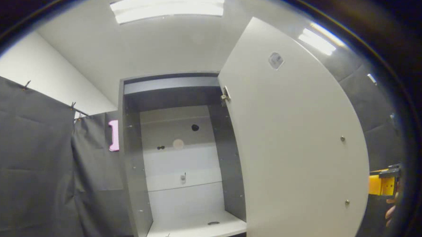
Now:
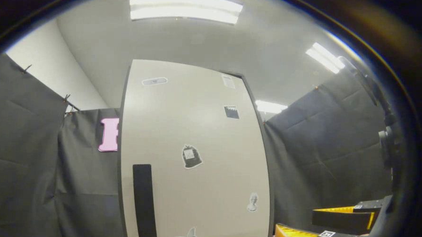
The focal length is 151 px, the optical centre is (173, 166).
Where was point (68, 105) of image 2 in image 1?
[76, 112]
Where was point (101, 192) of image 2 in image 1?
[116, 188]
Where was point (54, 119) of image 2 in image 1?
[64, 126]
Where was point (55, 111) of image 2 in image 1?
[64, 119]
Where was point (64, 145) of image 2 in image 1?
[77, 149]
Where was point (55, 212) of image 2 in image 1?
[75, 210]
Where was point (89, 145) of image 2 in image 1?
[100, 147]
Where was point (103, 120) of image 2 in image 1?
[110, 122]
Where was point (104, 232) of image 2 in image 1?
[120, 224]
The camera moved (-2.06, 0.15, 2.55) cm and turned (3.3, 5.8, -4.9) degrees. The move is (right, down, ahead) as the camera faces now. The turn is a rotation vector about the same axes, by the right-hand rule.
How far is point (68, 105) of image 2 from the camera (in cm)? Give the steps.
In image 1: (76, 112)
Lens distortion: too large to triangulate
Depth ~ 30.2 cm
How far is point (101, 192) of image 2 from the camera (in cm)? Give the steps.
In image 1: (116, 188)
Lens distortion: too large to triangulate
Depth ~ 26.5 cm
